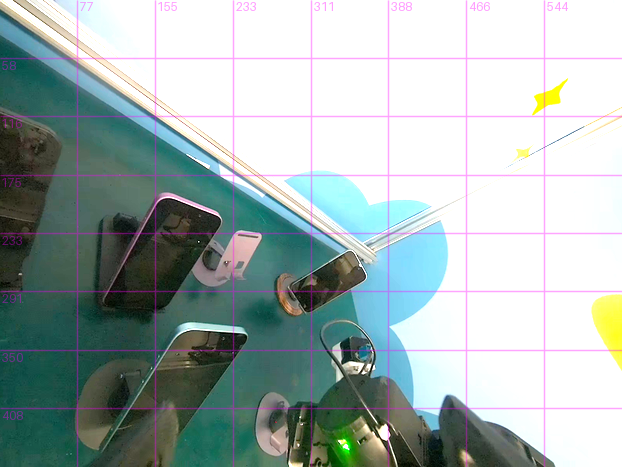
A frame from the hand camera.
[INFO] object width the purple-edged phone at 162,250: 7.0 centimetres
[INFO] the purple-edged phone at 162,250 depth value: 27.3 centimetres
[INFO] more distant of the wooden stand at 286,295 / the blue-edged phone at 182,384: The wooden stand
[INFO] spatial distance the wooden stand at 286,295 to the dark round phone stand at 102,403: 32.8 centimetres
